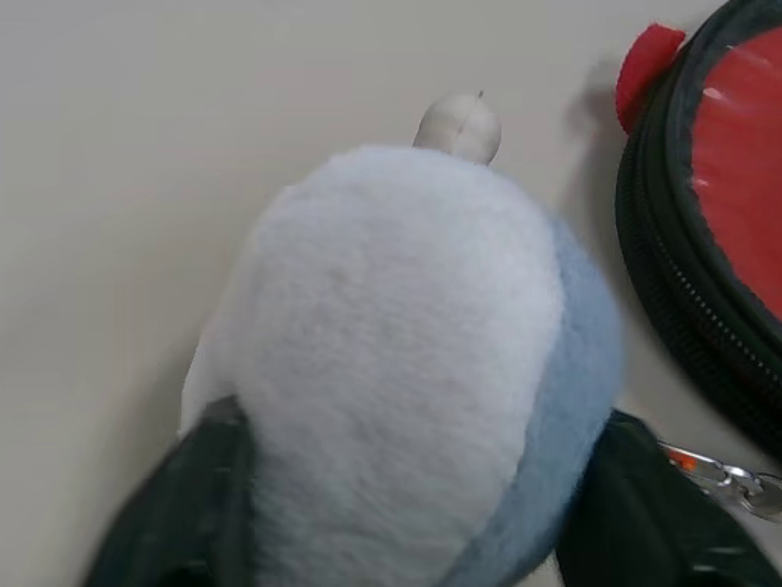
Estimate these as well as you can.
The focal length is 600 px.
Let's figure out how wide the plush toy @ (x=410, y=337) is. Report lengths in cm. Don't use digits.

Five centimetres.

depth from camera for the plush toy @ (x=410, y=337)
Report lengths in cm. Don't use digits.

Seven centimetres.

